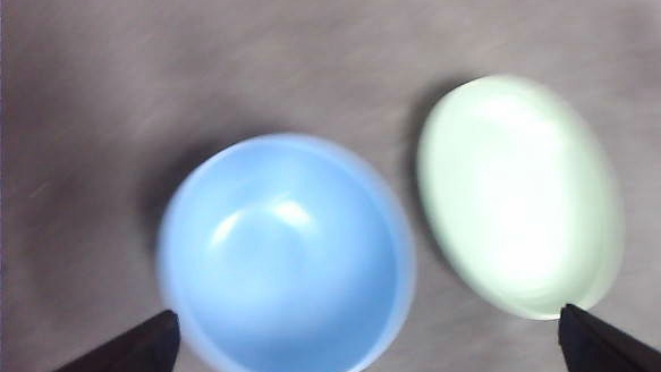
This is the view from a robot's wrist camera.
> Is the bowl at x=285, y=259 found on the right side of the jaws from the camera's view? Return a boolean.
False
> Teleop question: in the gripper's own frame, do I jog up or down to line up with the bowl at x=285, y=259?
Down.
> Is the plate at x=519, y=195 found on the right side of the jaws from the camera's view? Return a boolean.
True
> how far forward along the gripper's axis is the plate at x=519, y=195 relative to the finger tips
31.0 cm.
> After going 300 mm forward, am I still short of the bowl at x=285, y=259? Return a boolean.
False
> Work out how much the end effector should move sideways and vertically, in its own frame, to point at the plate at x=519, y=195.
Right: 12.6 cm, then down: 8.2 cm.
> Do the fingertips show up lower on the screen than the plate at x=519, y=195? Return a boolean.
True.
